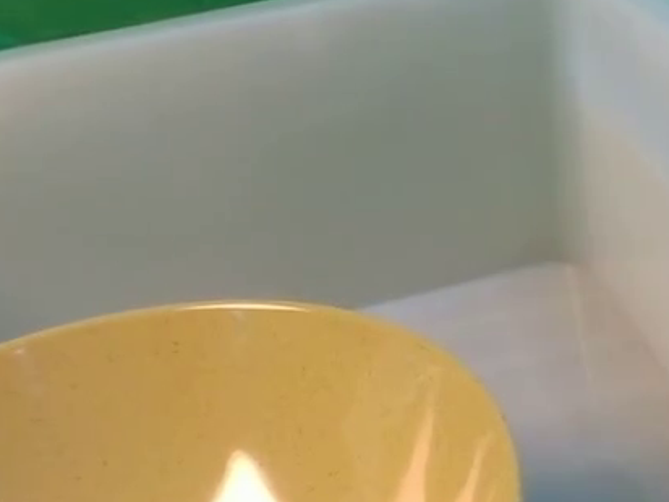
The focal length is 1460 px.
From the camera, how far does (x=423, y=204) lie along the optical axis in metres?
0.68

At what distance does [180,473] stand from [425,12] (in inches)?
10.65

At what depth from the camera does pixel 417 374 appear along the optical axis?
0.42 metres

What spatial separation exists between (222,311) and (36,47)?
0.829 feet

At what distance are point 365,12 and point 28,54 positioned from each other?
0.470ft

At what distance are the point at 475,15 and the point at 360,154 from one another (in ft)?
0.27

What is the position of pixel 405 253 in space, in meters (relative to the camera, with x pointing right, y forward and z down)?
(0.033, 0.692, 0.001)

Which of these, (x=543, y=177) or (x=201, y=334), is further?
(x=543, y=177)

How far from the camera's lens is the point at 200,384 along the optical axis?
0.46 m

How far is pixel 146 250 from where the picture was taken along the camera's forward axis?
2.209 ft

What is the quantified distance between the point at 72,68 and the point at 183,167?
62 millimetres

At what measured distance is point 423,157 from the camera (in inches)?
26.50

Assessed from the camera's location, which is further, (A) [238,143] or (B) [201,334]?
(A) [238,143]

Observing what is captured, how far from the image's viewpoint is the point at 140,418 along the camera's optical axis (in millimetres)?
462

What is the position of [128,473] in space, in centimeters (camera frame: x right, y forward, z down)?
(-6.1, 46.2, 6.8)

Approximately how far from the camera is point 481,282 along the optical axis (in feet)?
2.29

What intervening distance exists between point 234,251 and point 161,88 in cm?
8.2

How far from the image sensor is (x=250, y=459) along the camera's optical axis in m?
0.46

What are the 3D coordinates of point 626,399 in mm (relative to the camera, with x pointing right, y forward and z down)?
(119, 591, 61)

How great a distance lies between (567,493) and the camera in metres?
0.54
